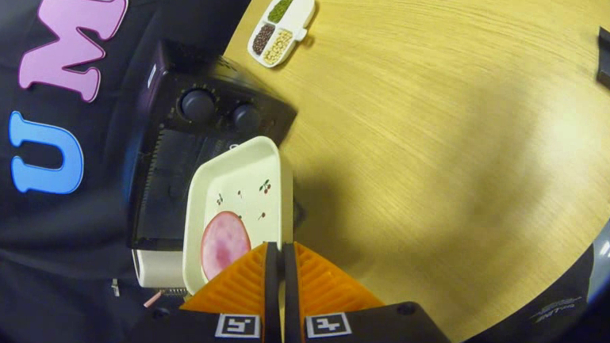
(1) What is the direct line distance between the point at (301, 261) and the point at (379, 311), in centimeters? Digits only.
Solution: 5.8
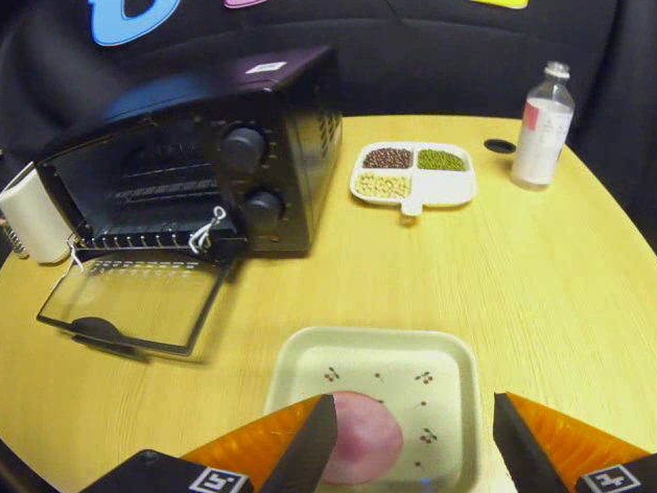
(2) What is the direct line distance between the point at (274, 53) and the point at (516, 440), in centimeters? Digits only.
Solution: 44.9
